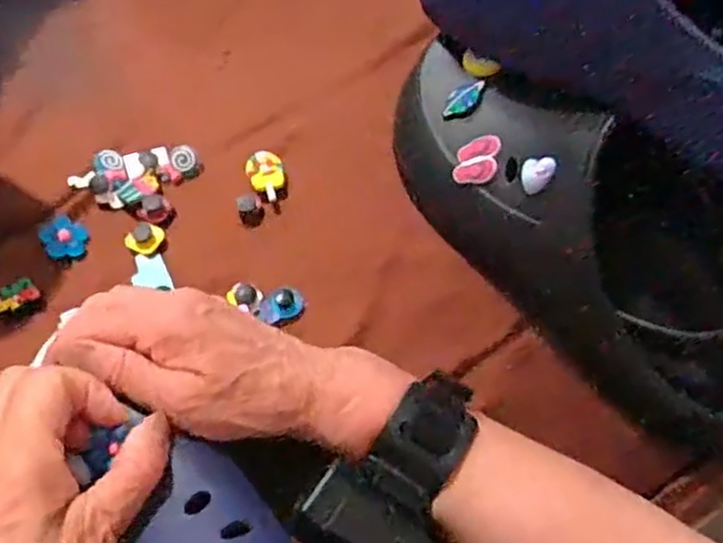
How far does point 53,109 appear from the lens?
47.7 cm

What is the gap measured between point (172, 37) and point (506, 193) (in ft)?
0.871

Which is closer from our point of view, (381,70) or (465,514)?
(465,514)

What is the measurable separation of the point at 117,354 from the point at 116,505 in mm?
69

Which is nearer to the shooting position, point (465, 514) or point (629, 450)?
point (465, 514)

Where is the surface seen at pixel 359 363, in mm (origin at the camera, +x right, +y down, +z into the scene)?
(-1, 44, 357)

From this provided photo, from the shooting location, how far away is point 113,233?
16.97 inches

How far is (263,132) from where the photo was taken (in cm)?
48.2

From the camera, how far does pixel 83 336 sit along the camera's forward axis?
1.103ft

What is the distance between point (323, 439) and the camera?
1.097ft

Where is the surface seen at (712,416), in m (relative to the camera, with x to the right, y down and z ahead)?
(0.172, 0.071, 0.368)

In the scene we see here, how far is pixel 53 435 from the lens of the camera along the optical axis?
0.935ft

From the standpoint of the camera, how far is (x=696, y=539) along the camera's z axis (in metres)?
0.320

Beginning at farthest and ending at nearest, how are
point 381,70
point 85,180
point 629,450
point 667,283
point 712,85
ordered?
point 381,70 → point 85,180 → point 629,450 → point 667,283 → point 712,85

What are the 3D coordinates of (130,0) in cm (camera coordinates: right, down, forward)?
(-16.1, -18.8, 52.0)

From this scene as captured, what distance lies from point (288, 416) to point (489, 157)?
6.94 inches

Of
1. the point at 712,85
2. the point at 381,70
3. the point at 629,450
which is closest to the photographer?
the point at 712,85

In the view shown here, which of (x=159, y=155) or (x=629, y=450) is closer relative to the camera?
(x=629, y=450)

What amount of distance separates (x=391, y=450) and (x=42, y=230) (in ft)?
0.774

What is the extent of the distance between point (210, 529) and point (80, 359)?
0.095 metres

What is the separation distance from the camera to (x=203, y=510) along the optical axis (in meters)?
0.300

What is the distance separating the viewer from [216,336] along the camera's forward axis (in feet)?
1.070

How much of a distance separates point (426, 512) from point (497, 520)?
0.031 metres
